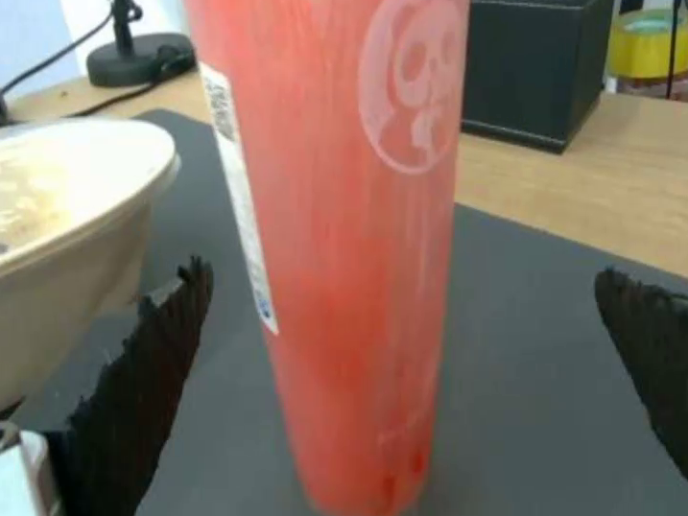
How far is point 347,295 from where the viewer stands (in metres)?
0.126

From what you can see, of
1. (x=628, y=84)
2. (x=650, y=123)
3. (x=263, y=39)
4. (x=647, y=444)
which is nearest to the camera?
(x=263, y=39)

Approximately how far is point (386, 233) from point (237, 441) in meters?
0.117

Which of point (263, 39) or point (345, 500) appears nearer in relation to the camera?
point (263, 39)

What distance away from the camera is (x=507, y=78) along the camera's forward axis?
393mm

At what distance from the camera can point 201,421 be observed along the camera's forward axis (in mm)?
209

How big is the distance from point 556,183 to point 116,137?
0.301 m

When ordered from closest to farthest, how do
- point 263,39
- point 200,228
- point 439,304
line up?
point 263,39, point 439,304, point 200,228

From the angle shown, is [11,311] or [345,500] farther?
[11,311]

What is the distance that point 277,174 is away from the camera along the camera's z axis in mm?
113

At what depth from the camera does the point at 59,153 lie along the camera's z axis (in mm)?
289

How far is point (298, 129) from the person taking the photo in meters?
0.106

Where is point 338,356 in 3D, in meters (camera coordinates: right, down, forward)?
(-0.002, 0.021, 0.135)

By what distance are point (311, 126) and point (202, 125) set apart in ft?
1.389

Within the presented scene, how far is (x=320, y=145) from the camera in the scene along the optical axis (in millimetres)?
107

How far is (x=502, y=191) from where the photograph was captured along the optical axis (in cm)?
34.4

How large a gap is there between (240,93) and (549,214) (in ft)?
0.870

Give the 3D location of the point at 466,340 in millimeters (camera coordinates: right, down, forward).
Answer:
(61, 31, 230)

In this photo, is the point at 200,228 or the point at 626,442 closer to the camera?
the point at 626,442

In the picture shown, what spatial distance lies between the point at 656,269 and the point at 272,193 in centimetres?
24.2

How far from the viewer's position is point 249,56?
0.101 metres

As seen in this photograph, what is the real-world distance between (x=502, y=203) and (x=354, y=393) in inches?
8.91

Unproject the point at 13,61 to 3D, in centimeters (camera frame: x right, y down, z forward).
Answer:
(-66.2, -29.5, 98.2)
